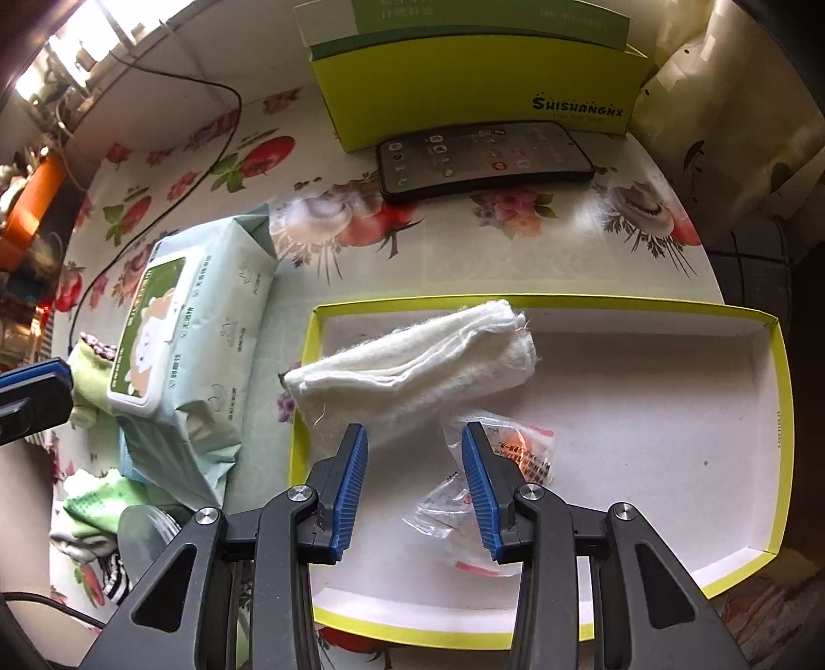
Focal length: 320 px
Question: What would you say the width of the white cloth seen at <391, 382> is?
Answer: about 1.5 inches

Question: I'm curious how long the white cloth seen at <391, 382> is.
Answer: about 4.0 inches

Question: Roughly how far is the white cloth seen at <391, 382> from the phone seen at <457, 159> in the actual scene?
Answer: about 7.0 inches

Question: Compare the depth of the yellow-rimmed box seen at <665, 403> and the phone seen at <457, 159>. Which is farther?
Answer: the phone

